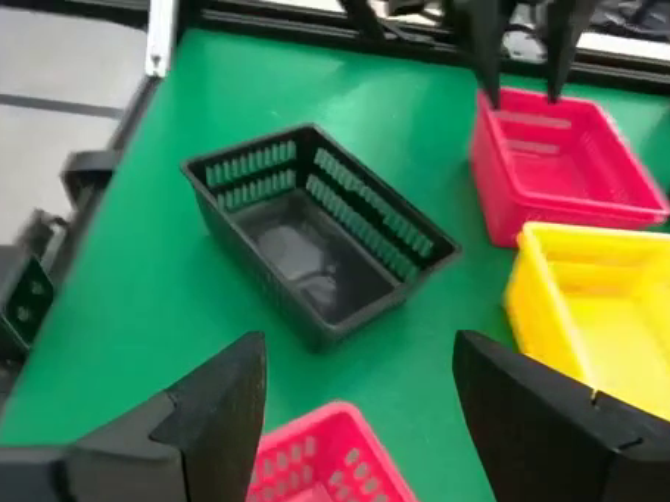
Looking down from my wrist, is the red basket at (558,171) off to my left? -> No
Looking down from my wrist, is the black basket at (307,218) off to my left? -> Yes
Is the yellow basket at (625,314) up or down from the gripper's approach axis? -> Down
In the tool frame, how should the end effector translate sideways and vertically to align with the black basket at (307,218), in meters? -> Left 0.018 m; down 0.036 m
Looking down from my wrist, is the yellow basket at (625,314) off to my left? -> No
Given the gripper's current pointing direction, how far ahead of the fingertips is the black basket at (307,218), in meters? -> 0.252 m
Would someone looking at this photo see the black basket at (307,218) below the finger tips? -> No
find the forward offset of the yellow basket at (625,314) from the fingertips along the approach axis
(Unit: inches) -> 7.8 in
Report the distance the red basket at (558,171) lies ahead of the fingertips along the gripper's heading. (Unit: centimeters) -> 33.8 cm
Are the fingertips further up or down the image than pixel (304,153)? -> Down
